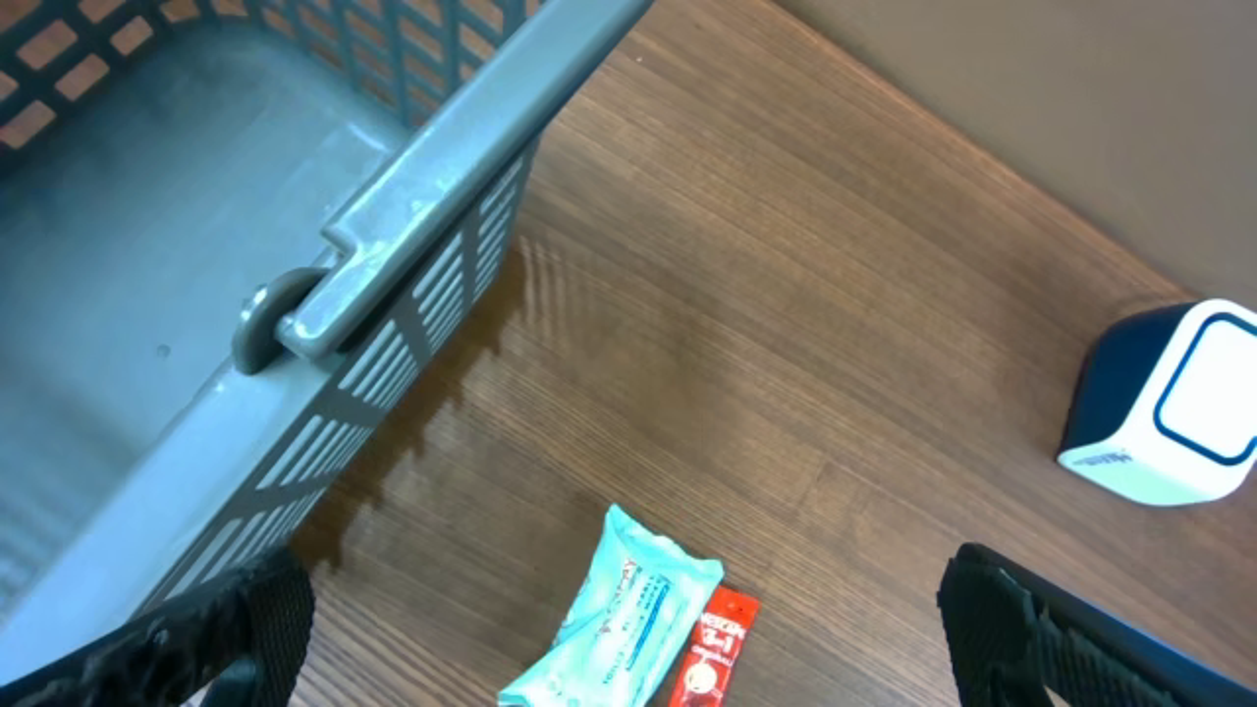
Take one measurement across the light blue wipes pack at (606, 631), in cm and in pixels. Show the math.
True size: about 6.3 cm
Opposite edges: (570, 610), (668, 668)
Size in pixels = sqrt((668 - 570)^2 + (668 - 610)^2) = 114 px
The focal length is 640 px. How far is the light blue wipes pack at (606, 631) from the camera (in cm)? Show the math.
Distance from the camera = focal length * true size / size in pixels = 640 * 6.3 / 114 = 35.4 cm
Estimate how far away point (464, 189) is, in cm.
14.1
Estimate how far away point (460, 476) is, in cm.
37.6
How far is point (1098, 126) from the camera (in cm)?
43.1
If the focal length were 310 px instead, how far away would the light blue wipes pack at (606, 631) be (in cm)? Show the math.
Distance from the camera = focal length * true size / size in pixels = 310 * 6.3 / 114 = 17.1 cm
